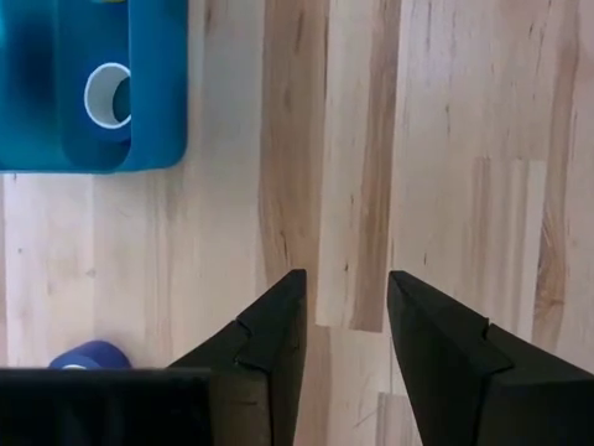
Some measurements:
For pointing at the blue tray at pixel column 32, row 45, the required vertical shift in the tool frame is up.
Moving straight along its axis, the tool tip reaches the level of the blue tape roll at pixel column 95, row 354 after 0.148 metres.
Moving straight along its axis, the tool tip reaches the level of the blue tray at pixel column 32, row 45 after 0.220 metres.
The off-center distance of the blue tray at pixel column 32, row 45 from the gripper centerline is 0.215 metres left.
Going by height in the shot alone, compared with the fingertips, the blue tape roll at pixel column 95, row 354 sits lower.
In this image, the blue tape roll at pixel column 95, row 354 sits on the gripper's left.
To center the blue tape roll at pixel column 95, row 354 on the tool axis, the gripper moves 0.171 metres left and 0.135 metres down.
